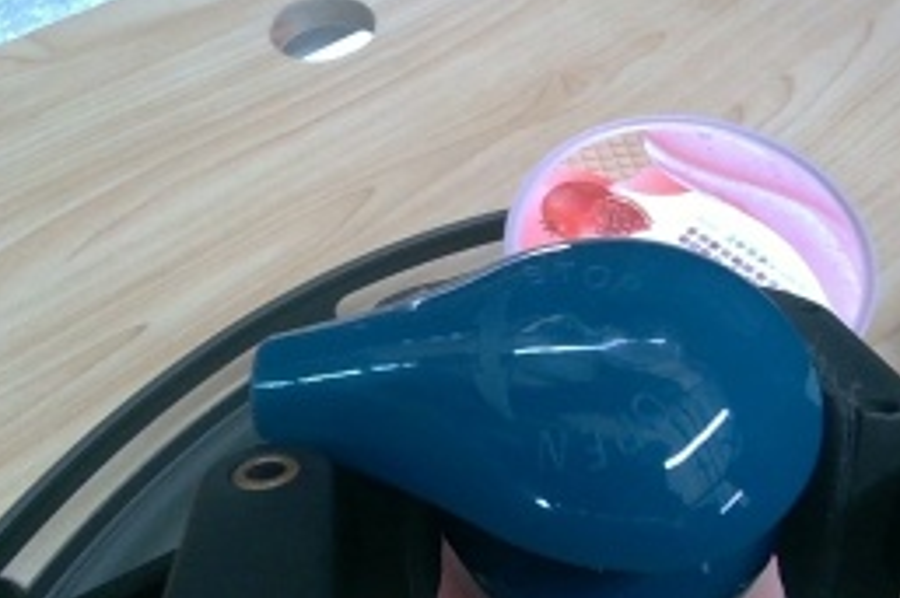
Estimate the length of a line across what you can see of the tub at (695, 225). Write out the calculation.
Physical size: about 9.2 cm
Opposite edges: (533, 170), (868, 244)
Apparent size = sqrt((868 - 533)^2 + (244 - 170)^2) = 343 px
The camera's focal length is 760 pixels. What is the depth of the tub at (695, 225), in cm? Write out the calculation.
Depth = focal length * physical size / apparent size = 760 * 9.2 / 343 = 20.4 cm
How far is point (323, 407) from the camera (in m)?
0.078
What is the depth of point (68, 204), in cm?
29.9
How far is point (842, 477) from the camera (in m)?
0.078
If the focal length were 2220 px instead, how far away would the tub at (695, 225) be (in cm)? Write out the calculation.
Depth = focal length * physical size / apparent size = 2220 * 9.2 / 343 = 59.5 cm
